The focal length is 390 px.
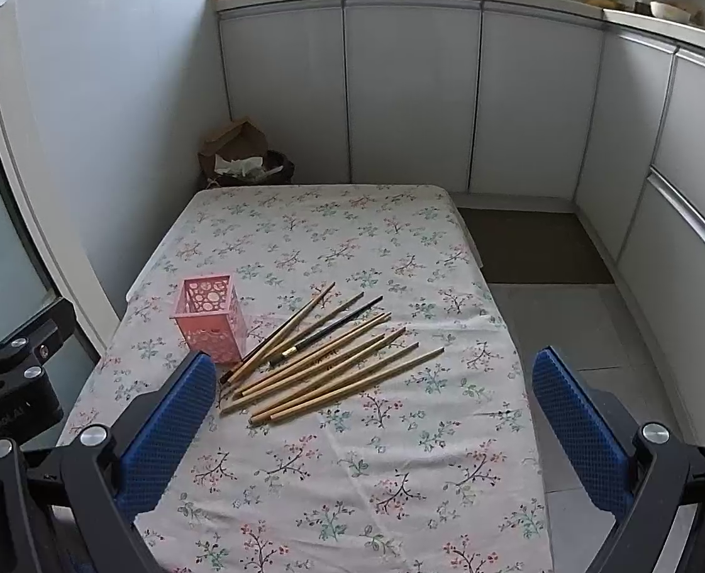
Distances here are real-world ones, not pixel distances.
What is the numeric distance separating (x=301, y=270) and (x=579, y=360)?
686mm

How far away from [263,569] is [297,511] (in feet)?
0.25

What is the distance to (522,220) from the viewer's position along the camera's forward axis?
1265 mm

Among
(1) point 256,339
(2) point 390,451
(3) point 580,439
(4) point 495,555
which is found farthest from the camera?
(1) point 256,339

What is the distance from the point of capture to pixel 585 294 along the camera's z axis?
0.97 meters

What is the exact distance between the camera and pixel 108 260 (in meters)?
0.68

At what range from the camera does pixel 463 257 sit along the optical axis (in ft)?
2.11

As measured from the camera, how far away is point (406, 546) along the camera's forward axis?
31.3 cm

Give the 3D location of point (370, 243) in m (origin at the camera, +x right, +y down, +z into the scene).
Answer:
(0.031, -0.076, 0.687)

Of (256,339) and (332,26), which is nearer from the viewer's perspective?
(256,339)

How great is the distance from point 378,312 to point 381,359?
3.42 inches

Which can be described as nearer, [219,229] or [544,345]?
[219,229]

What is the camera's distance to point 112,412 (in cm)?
42.6

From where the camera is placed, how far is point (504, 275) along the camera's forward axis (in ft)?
3.49

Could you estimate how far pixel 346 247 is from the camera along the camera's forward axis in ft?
2.24

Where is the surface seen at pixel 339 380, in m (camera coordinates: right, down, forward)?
(-0.017, 0.118, 0.481)

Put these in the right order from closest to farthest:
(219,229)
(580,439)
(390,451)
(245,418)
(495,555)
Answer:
(580,439) → (495,555) → (390,451) → (245,418) → (219,229)

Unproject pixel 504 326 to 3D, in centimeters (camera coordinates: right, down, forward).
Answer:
(21.8, 6.2, 53.2)

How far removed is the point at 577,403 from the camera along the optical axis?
8.6cm

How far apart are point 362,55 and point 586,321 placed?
3.207 ft

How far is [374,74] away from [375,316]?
803 mm

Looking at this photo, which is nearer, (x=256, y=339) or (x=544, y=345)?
(x=256, y=339)

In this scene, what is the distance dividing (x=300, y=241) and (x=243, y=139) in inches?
21.22
